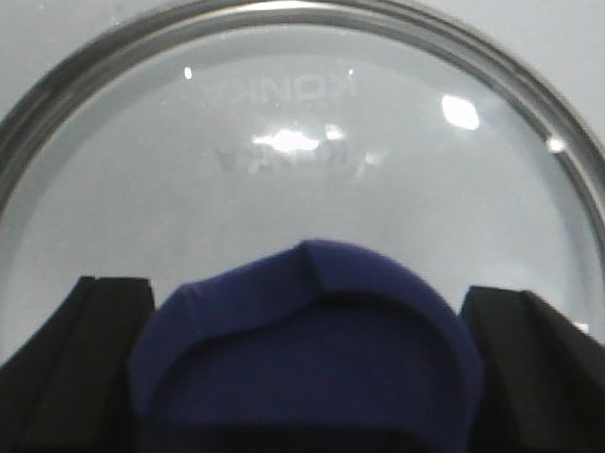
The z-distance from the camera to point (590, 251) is 16.0 centimeters.
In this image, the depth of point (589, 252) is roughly 16.0 centimeters.
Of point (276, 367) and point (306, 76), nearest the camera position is point (276, 367).
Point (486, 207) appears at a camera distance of 15.8 centimeters.
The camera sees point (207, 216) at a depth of 15.7 centimeters.
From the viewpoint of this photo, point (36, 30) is 15.2 centimeters away.
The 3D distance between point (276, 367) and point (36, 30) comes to 11.7 centimeters.
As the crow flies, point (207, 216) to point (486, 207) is 7.3 centimeters.
